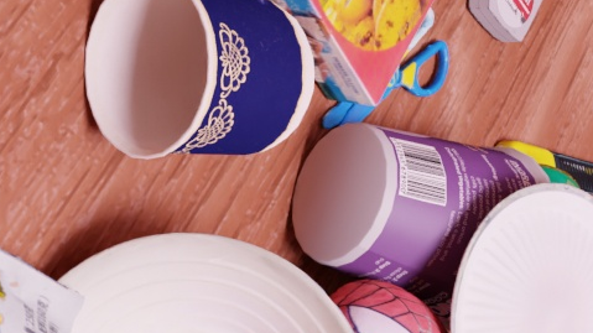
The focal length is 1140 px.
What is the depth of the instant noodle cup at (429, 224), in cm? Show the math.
Endpoints: (291, 227), (551, 180)
Physical span: about 15.9 cm
Span in pixels = sqrt((551 - 291)^2 + (227 - 180)^2) = 264 px
Distance = focal length * physical span / span in pixels = 1140 * 15.9 / 264 = 68.7 cm
